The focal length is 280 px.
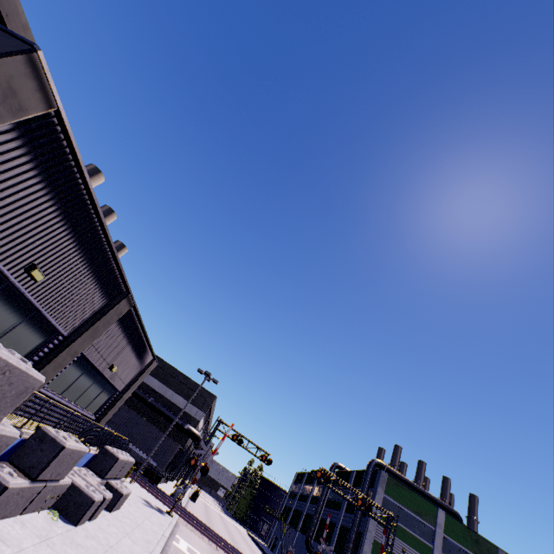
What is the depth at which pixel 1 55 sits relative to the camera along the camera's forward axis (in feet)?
14.5

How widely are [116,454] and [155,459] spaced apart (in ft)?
62.5

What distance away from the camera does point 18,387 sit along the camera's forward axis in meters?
5.00

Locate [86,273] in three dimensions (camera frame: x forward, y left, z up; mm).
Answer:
(8758, 6035, 96)

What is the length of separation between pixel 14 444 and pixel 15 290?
411cm

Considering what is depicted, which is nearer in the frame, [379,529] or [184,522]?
[184,522]

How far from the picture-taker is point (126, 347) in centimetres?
1370

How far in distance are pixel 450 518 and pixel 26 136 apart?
52022mm

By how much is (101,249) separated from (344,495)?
1121 inches

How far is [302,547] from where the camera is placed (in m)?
44.9

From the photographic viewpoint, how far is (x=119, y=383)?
15.2m

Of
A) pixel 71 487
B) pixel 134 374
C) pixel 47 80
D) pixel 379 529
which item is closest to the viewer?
pixel 47 80

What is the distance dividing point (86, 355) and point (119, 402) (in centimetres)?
658

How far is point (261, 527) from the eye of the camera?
2953 inches

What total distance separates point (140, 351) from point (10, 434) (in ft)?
33.3

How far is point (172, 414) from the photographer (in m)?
33.8

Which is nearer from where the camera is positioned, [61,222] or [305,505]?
[61,222]

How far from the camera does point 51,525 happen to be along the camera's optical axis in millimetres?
8195

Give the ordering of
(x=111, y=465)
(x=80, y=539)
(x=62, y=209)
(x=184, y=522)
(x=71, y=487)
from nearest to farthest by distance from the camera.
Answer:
1. (x=62, y=209)
2. (x=80, y=539)
3. (x=71, y=487)
4. (x=111, y=465)
5. (x=184, y=522)

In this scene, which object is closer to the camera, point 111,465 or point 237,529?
point 111,465

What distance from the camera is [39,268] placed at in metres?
7.09

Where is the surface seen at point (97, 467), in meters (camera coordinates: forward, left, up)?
(12.56, 8.15, -8.62)

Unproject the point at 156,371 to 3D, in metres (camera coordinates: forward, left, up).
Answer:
(37.31, 16.27, -12.77)
